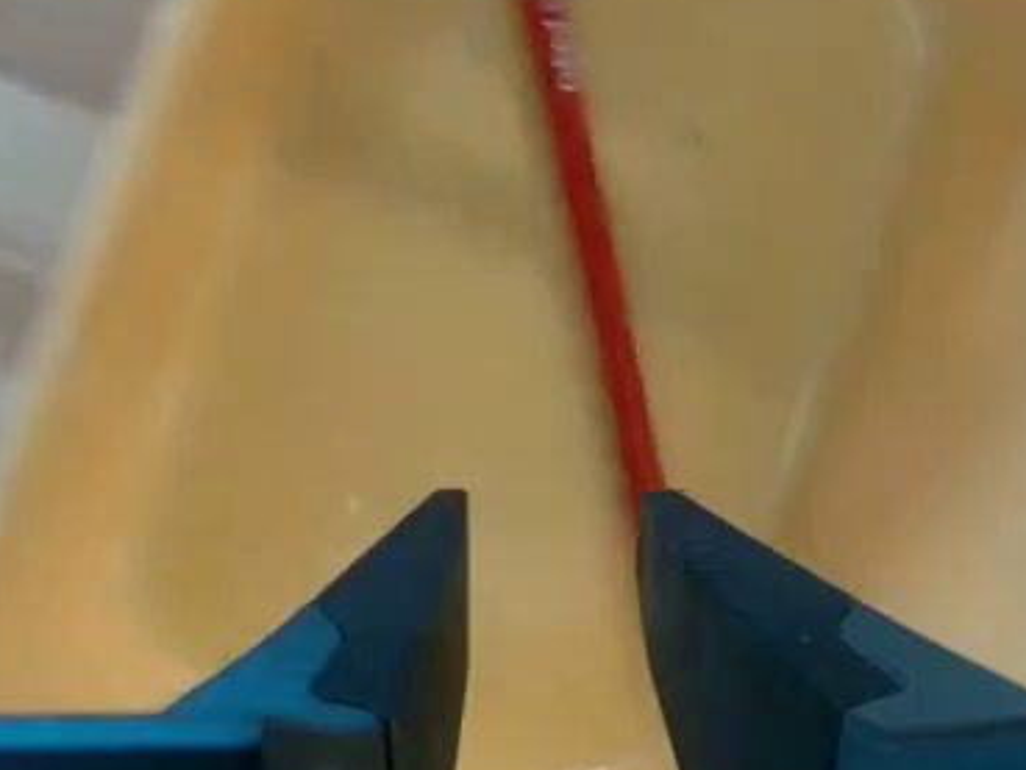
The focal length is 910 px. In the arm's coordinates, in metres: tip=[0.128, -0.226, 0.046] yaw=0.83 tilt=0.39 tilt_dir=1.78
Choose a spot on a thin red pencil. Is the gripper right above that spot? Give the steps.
Thin red pencil: at (579, 232)
Where the gripper would land: (459, 458)
Offset right in the picture ≈ 0.022 m
Offset up in the picture ≈ 0.042 m
Picture right, in the arm's axes = (cos(yaw), sin(yaw)) = (cos(0.83), sin(0.83)) = (0.675, 0.738)
Picture up, in the arm's axes = (-sin(yaw), cos(yaw)) = (-0.738, 0.675)
Move = offset right * picture right + offset up * picture up = 0.022 * (0.675, 0.738) + 0.042 * (-0.738, 0.675) = (-0.016, 0.045) m
Target = tip + move = (0.128, -0.226) + (-0.016, 0.045) = (0.112, -0.181) m
Length of the move = sqrt((-0.016)^2 + 0.045^2) = 0.048 m
Lined up (within 0.02 m)? 0.048 >= 0.02, so no
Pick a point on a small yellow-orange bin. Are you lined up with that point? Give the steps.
Small yellow-orange bin: at (323, 232)
Where the gripper would land: (459, 458)
Offset right in the picture ≈ -0.024 m
Offset up in the picture ≈ 0.040 m
Picture right, in the arm's axes = (cos(yaw), sin(yaw)) = (cos(0.83), sin(0.83)) = (0.675, 0.738)
Picture up, in the arm's axes = (-sin(yaw), cos(yaw)) = (-0.738, 0.675)
Move = offset right * picture right + offset up * picture up = -0.024 * (0.675, 0.738) + 0.040 * (-0.738, 0.675) = (-0.046, 0.009) m
Target = tip + move = (0.128, -0.226) + (-0.046, 0.009) = (0.082, -0.217) m
Length of the move = sqrt((-0.046)^2 + 0.009^2) = 0.047 m
Lined up (within 0.02 m)? 0.047 >= 0.02, so no
